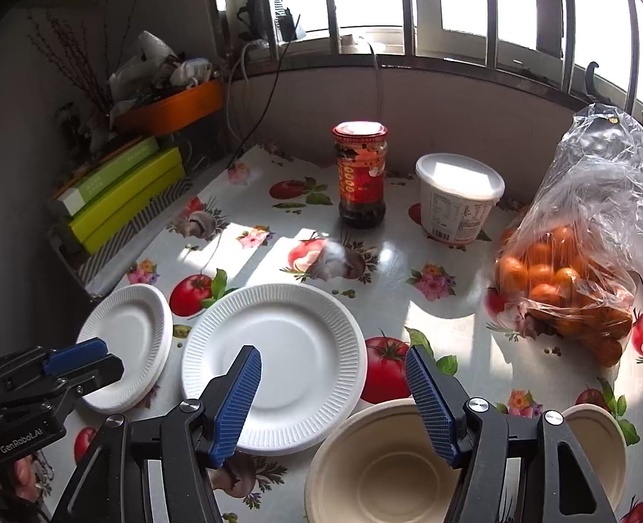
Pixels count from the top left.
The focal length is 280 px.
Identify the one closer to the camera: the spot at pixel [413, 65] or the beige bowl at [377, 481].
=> the beige bowl at [377, 481]
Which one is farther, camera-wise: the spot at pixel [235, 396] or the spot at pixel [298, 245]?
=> the spot at pixel [298, 245]
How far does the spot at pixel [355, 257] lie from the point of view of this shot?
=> 33.9 centimeters
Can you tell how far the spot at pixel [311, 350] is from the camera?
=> 25.0 centimeters
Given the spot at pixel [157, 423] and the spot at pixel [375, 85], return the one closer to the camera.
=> the spot at pixel [157, 423]
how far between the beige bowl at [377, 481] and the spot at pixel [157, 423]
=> 17.8 centimeters
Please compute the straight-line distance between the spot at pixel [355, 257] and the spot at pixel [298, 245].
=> 7.8 centimeters
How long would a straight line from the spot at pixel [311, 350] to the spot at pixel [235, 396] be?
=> 17.0 centimeters
